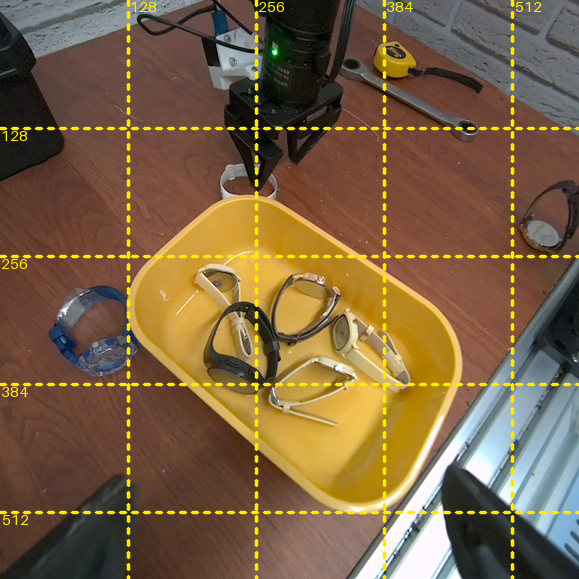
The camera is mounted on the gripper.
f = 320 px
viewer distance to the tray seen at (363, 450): 265 mm
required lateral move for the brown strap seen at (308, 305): right
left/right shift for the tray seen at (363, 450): right: 57 mm
